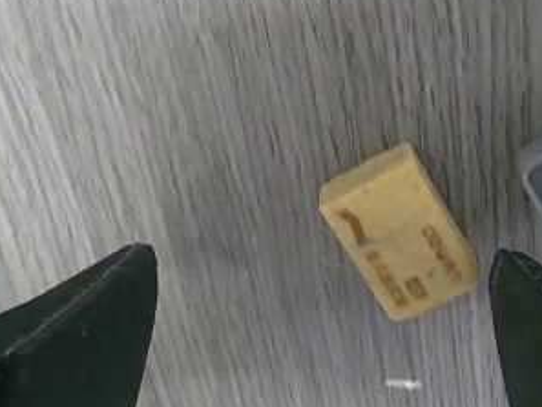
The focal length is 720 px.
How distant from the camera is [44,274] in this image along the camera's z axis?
17.4cm

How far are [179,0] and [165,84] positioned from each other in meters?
0.018

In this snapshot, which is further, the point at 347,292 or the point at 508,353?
the point at 347,292

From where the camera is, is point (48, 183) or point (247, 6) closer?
point (247, 6)

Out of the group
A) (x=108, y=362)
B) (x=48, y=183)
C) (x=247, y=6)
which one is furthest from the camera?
(x=48, y=183)

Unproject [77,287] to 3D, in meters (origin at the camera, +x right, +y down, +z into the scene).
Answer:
(-0.031, 0.014, 0.120)

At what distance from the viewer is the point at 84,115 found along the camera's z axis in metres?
0.155

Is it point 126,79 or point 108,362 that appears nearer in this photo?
point 108,362

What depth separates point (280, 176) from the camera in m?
0.157

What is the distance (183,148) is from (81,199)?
1.07 inches

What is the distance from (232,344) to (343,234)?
0.048 meters

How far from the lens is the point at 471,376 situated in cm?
17.5

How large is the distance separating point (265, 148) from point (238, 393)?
2.64 inches

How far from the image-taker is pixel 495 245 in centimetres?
15.8

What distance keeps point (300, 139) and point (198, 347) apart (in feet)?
0.199

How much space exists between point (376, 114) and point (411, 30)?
0.019 metres

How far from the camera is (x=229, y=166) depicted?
0.157 meters

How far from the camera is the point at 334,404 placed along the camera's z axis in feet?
0.599

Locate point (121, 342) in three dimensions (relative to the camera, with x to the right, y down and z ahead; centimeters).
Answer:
(-2.6, 2.4, 12.8)

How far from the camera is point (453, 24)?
138 mm

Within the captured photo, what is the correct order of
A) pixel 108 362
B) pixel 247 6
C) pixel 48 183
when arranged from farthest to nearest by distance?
pixel 48 183, pixel 247 6, pixel 108 362

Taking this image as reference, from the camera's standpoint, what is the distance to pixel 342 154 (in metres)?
0.153

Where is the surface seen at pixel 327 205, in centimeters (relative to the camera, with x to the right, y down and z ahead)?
(1.2, 0.0, 14.6)
